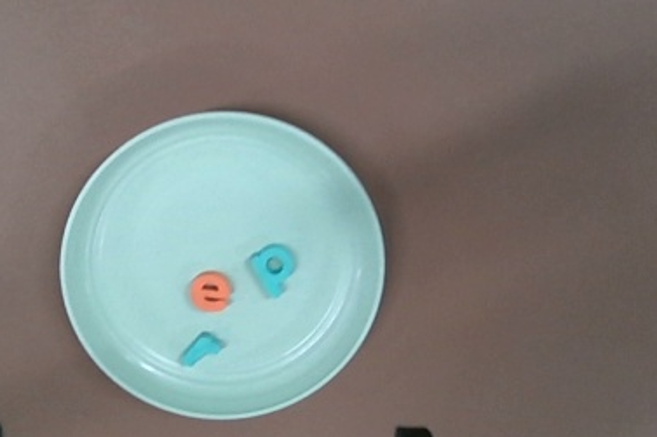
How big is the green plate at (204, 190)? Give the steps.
True size: about 19.9 cm
Edges: (110, 376), (333, 154)
Apparent size = sqrt((333 - 110)^2 + (376 - 154)^2) = 315 px
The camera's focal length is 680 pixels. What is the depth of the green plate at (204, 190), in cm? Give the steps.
Distance from the camera = focal length * true size / apparent size = 680 * 19.9 / 315 = 43.0 cm
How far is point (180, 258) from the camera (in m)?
0.43
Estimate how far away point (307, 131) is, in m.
0.42
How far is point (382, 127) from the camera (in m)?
0.42
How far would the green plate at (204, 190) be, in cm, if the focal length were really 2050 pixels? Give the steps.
Distance from the camera = focal length * true size / apparent size = 2050 * 19.9 / 315 = 129.5 cm
